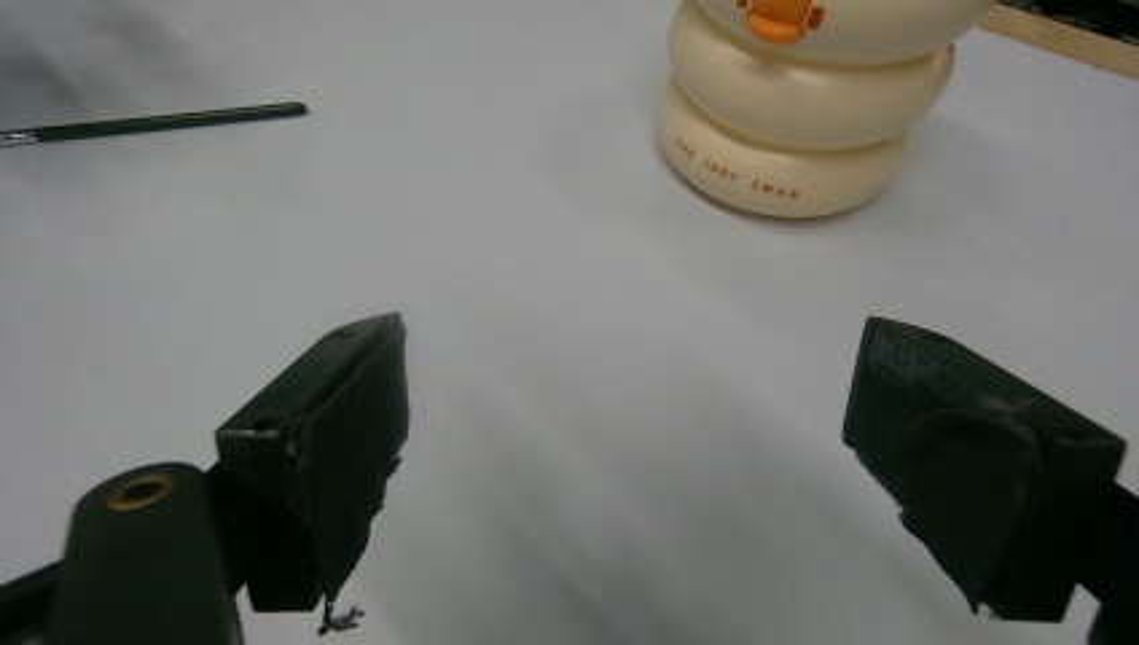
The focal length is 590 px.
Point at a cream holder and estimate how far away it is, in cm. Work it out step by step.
Position in the image: (785, 124)
Opposite edges: (662, 108), (928, 108)
Apparent size = 928 - 662 = 266 px
True size ≈ 9.5 cm
Depth = focal length × true size / apparent size = 590 × 9.5 / 266 = 21.1 cm
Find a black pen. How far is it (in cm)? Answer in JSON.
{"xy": [240, 114], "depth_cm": 27.5}
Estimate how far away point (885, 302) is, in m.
0.21
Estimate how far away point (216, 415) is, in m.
0.18
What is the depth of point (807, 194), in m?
0.22
